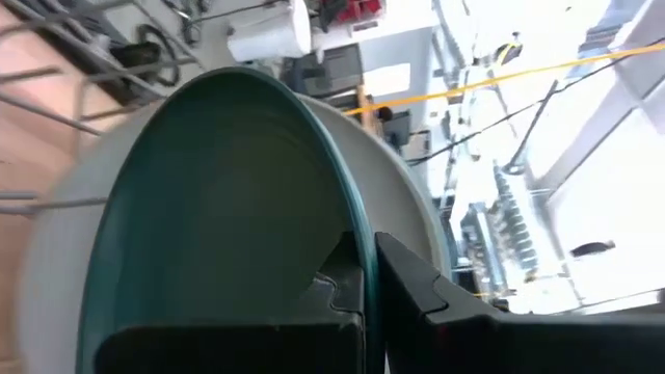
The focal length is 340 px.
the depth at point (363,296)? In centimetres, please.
6.6
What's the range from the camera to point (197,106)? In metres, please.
0.162
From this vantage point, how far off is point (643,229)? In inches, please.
103.5
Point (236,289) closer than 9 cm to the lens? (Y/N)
N.
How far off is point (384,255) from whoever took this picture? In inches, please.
3.4
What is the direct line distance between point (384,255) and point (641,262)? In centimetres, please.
359.4
